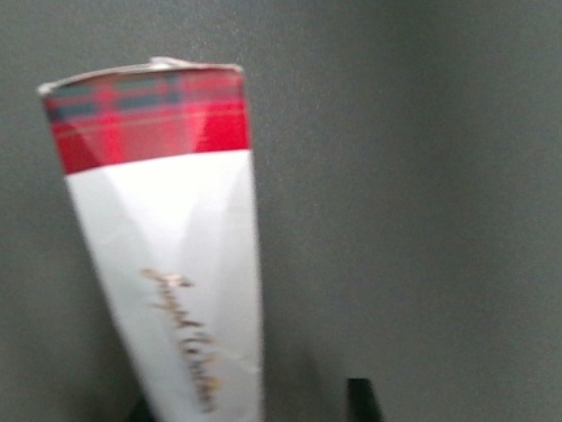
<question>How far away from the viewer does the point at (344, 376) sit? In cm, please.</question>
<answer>22.2 cm</answer>
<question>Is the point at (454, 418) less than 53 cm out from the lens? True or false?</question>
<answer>True</answer>
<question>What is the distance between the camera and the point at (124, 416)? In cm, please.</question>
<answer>20.9 cm</answer>
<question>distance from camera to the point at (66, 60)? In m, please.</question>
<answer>0.200 m</answer>
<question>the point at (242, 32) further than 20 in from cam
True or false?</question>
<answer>False</answer>
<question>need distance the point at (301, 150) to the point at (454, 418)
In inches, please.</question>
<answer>5.7 in</answer>
